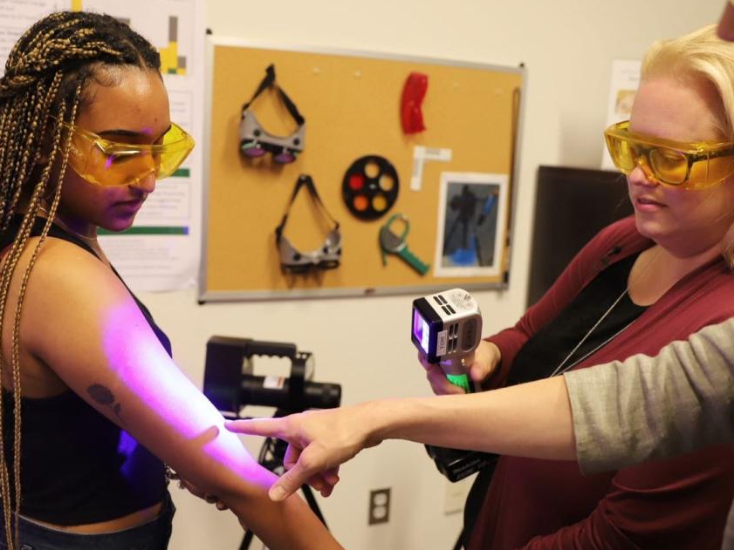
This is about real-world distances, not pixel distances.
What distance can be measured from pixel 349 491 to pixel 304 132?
1263 mm

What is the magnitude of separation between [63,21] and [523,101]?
195 cm

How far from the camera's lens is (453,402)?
3.98ft

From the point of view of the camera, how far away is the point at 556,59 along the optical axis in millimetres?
3065

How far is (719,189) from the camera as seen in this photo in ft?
4.44

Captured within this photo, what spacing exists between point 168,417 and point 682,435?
2.47ft

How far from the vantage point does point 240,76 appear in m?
2.50

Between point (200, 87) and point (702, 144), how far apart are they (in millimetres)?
1553

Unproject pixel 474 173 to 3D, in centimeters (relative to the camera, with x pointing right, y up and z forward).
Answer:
(38, 36, 296)

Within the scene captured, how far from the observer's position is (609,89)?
3.12m

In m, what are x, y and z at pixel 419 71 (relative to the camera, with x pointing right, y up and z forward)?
(0.18, 0.68, 2.78)

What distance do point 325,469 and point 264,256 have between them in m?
1.41

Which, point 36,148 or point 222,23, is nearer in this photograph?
point 36,148

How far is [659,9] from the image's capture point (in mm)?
3270

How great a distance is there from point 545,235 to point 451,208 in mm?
406

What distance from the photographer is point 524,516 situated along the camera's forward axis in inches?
58.8

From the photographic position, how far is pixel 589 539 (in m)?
1.29

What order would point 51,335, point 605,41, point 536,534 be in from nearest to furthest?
1. point 51,335
2. point 536,534
3. point 605,41

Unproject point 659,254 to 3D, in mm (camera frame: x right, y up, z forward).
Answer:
(570, 41, 1610)

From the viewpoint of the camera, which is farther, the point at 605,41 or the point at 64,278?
the point at 605,41

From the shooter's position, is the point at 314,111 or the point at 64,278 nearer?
the point at 64,278

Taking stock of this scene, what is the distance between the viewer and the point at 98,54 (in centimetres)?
135

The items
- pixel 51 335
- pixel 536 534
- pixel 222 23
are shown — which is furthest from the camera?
pixel 222 23
